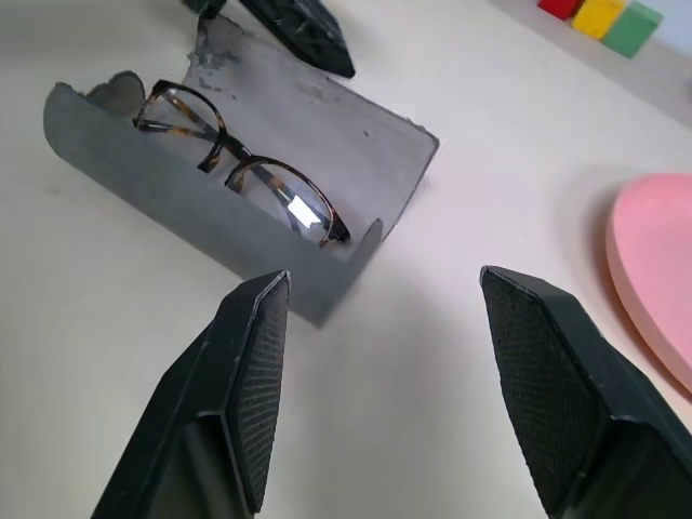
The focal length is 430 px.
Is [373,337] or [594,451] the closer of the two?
[594,451]

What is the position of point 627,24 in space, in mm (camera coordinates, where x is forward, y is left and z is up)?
(501, -342, 280)

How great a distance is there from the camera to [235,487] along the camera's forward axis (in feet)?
0.212

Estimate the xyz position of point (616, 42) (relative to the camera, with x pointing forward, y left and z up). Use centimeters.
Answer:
(51.4, -33.8, 26.5)

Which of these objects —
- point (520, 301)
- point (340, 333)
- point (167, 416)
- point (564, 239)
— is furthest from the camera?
point (564, 239)

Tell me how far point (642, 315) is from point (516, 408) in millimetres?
177

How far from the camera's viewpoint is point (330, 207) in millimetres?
207

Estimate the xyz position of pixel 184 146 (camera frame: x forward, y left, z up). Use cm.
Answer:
(20.5, 7.5, 5.5)

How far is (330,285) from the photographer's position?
169mm

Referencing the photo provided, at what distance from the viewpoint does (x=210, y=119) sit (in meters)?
0.215

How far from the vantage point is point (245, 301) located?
78 mm

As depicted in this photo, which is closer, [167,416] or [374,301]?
[167,416]

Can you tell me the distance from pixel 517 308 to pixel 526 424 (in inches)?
0.83

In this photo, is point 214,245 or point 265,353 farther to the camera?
point 214,245

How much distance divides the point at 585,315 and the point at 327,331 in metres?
0.120

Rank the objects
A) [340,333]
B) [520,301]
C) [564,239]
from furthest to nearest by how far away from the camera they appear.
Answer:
[564,239], [340,333], [520,301]

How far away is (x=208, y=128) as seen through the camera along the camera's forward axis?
0.699 ft

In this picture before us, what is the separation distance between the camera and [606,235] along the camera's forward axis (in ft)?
0.833

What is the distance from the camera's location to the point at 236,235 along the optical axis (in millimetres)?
175

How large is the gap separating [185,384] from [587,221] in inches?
11.01

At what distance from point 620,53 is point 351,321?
0.550 meters

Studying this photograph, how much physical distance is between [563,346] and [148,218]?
18.3 cm

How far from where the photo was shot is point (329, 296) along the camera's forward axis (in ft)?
0.563
